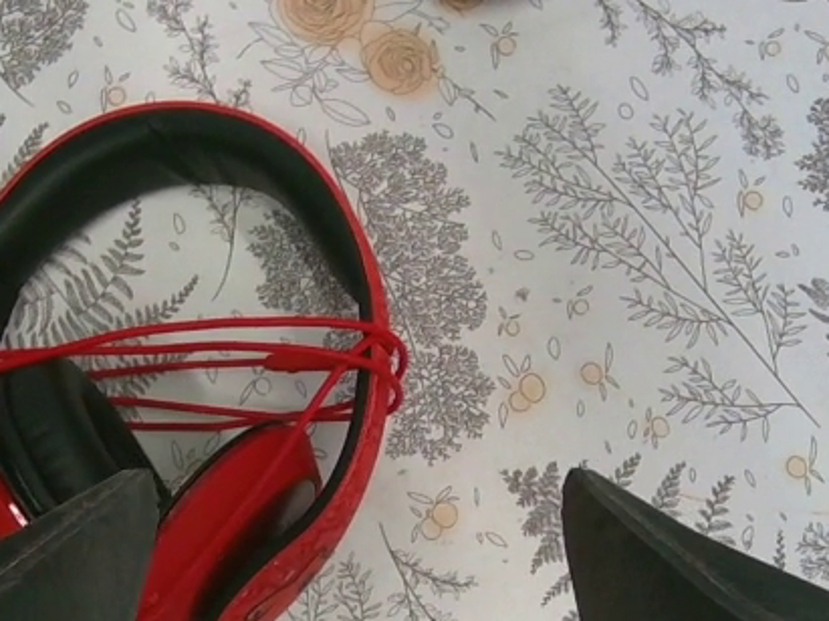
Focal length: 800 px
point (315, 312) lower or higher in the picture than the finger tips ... Higher
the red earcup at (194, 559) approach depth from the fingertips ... 1.1 inches
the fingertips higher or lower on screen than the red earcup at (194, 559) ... Higher
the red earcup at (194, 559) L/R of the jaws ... Left
